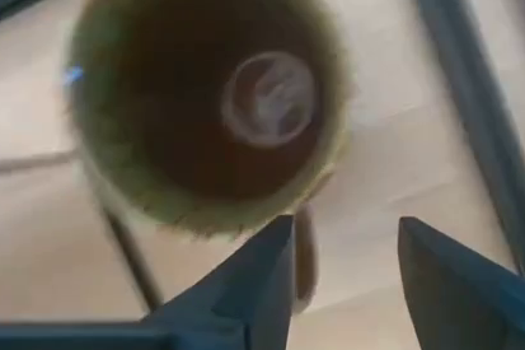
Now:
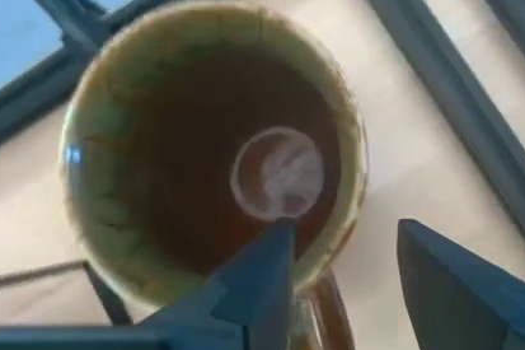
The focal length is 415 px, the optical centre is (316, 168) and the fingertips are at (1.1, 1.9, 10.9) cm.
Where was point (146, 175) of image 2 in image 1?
[141, 91]
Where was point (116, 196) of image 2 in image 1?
[112, 111]
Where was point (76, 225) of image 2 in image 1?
[75, 134]
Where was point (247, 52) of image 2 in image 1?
out of view
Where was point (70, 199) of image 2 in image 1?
[69, 110]
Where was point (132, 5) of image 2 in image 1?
out of view
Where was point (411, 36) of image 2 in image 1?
out of view
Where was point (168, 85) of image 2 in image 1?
[165, 4]
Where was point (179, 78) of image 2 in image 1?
out of view
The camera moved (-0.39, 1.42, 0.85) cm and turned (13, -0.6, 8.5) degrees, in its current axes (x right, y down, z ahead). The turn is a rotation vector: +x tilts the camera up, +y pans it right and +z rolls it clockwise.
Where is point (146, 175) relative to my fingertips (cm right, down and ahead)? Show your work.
In image 1: (141, 91)
Lens distortion: small
With the camera's turn undone = (141, 91) rotated by (-13, 0.6, -8.5) degrees = (145, 212)
Disparity in y = 212 - 175 = 37 px
Pixels from centre = 212 - 168 = 44 px
Depth = (focal length * move down - pixels from centre * move ahead) / disparity = (415 * 1.42 - 44 * 0.85) / 37 = (589.3 - 37.4) / 37 = 551.9 / 37 = 14.9 cm
Right of the camera = (x - centre x) * depth / focal length = (146 - 316) * 14.9 / 415 = -6.1 cm
Down from the camera = (y - centre y) * depth / focal length = (175 - 168) * 14.9 / 415 = 0.3 cm
Offset = (right, down, depth) - fingertips = (-6.1, 0.3, 14.9) - (1.1, 1.9, 10.9) = (-7.2, -1.6, 4.0) cm
Would the fingertips close on that exact spot? no
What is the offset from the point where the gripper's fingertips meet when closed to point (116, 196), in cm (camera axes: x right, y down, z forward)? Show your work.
In image 1: (112, 111)
Lens distortion: small
With the camera's turn undone = (112, 111) rotated by (-13, 0.6, -8.5) degrees = (118, 236)
Disparity in y = 236 - 196 = 40 px
Pixels from centre = 236 - 168 = 68 px
Depth = (focal length * move down - pixels from centre * move ahead) / disparity = (415 * 1.42 - 68 * 0.85) / 40 = (589.3 - 57.8) / 40 = 531.5 / 40 = 13.3 cm
Right of the camera = (x - centre x) * depth / focal length = (116 - 316) * 13.3 / 415 = -6.4 cm
Down from the camera = (y - centre y) * depth / focal length = (196 - 168) * 13.3 / 415 = 0.9 cm
Offset = (right, down, depth) - fingertips = (-6.4, 0.9, 13.3) - (1.1, 1.9, 10.9) = (-7.5, -1.0, 2.4) cm
Would the fingertips close on that exact spot? no
